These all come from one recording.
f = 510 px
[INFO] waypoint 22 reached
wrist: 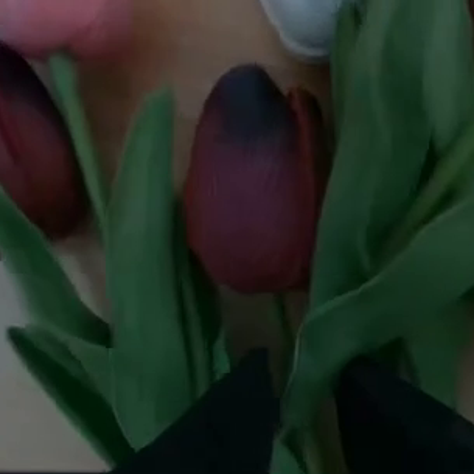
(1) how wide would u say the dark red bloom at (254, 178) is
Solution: 1.1 inches
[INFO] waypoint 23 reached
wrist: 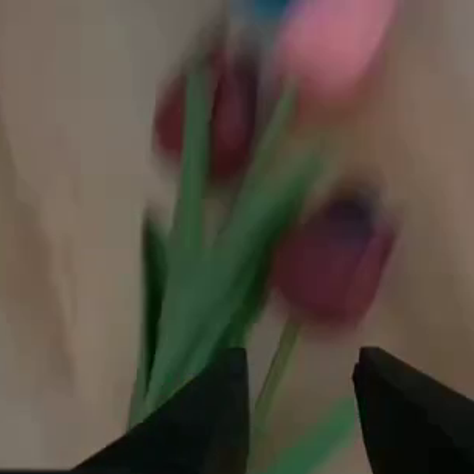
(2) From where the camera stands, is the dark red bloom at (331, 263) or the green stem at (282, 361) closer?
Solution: the dark red bloom
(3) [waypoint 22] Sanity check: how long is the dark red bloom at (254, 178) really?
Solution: 1.7 inches
